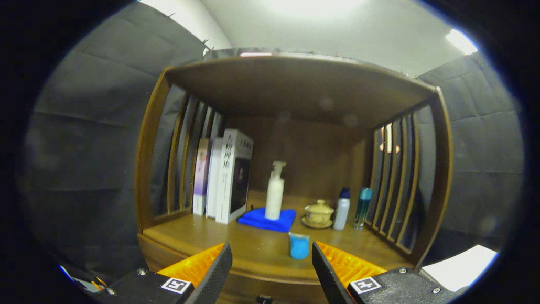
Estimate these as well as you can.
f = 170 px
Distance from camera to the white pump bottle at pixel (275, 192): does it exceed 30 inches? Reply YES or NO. NO.
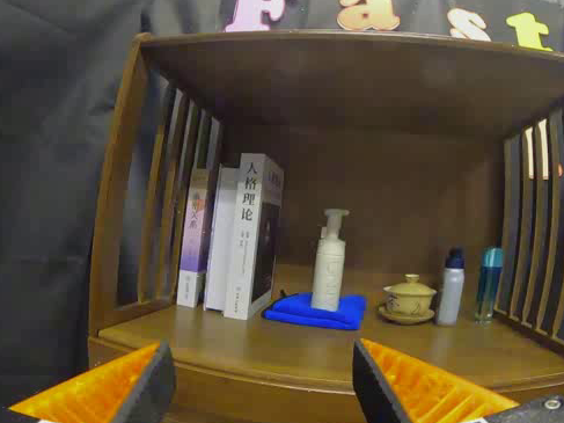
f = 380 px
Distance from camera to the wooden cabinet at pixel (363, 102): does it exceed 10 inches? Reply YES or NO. YES.
